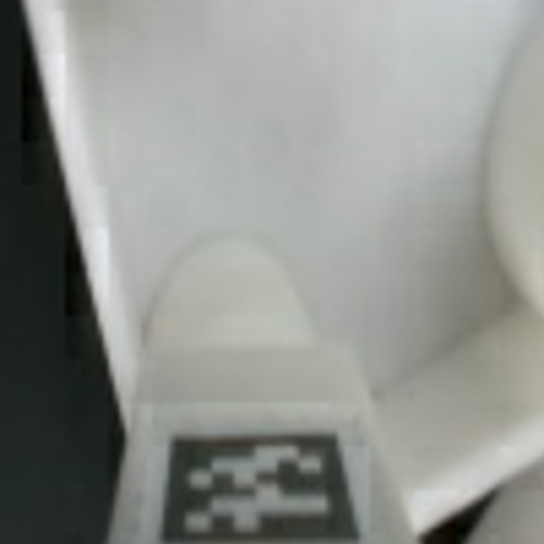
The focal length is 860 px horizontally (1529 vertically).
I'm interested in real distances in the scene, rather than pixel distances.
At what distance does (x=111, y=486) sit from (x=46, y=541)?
0.047 feet

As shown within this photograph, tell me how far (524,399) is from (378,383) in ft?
0.088

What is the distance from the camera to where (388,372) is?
0.170 m

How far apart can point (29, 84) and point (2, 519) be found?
0.048m

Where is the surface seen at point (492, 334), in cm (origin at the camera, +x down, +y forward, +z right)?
(0.7, 17.2, 4.3)

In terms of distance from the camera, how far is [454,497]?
15.8 centimetres

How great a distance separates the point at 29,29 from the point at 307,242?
2.15 inches

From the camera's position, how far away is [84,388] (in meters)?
0.161

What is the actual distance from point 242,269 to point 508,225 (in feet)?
0.163

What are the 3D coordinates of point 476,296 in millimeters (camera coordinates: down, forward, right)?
(3, 171, 39)

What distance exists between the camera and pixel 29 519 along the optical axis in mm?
163

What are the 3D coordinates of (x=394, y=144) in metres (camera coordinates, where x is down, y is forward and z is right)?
(-0.013, 0.163, 0.023)

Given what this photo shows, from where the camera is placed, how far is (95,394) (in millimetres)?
161

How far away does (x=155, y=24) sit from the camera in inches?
5.95

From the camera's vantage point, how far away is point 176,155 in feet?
0.510

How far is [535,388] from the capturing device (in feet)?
0.531

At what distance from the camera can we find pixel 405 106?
0.162 m
